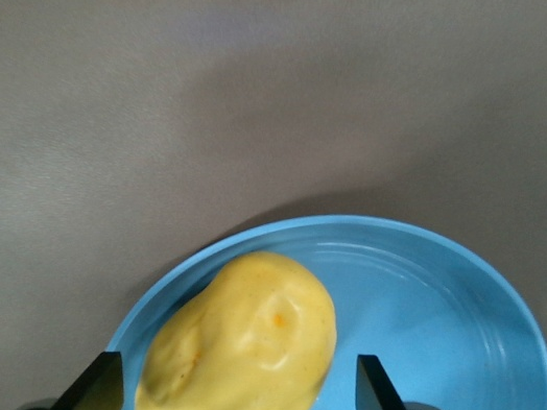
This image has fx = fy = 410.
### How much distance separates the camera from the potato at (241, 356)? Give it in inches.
~5.4 inches

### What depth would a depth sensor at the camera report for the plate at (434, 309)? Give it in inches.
~7.1 inches

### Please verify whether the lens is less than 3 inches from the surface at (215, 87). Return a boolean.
False

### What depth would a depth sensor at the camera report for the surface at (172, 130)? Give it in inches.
~6.6 inches

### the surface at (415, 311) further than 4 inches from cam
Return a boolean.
True

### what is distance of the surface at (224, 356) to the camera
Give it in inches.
~5.4 inches

